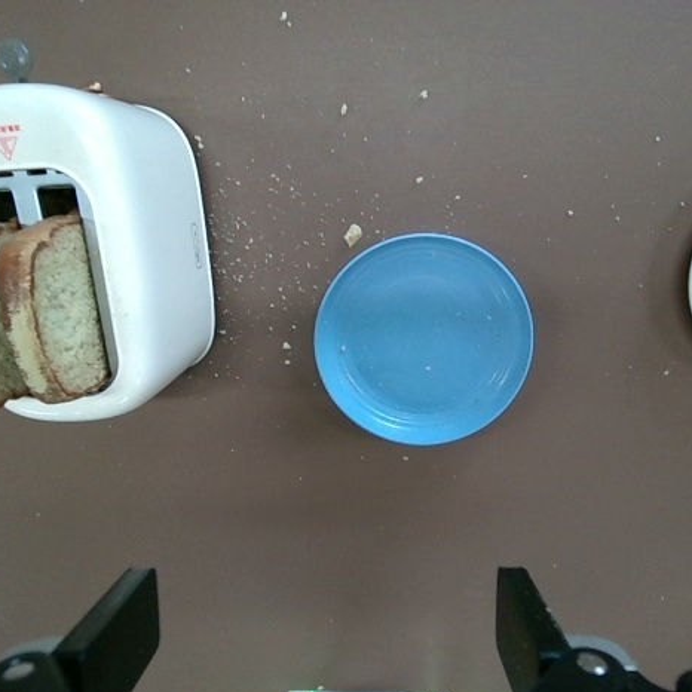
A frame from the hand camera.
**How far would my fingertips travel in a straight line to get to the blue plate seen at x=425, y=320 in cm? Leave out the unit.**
38.9

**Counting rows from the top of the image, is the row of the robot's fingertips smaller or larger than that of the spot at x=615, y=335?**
larger

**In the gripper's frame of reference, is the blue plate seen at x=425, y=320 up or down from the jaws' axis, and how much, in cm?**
up: 6.9

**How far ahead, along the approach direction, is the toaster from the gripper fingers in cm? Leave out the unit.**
20.3

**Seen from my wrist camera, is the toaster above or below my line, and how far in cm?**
up: 17.5

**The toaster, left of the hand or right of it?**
left

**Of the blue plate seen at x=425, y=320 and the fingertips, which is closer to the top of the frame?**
the blue plate seen at x=425, y=320

